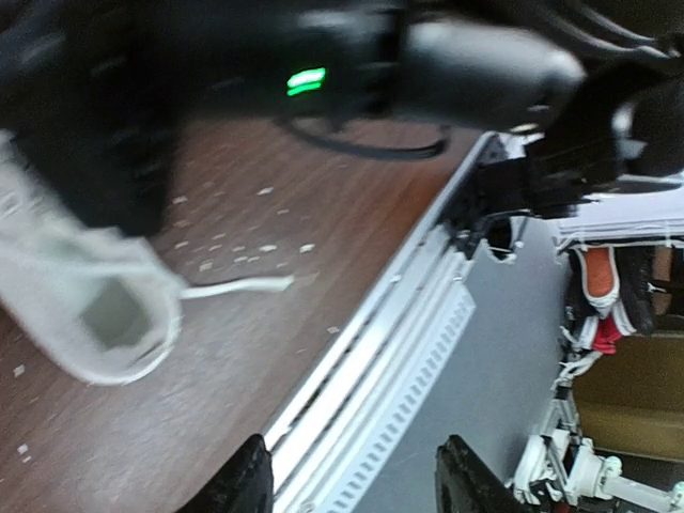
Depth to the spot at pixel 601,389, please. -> 198.8 centimetres
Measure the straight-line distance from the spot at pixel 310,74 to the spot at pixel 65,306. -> 17.9 centimetres
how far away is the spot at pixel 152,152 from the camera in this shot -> 7.1 centimetres
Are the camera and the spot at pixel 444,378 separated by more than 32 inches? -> no
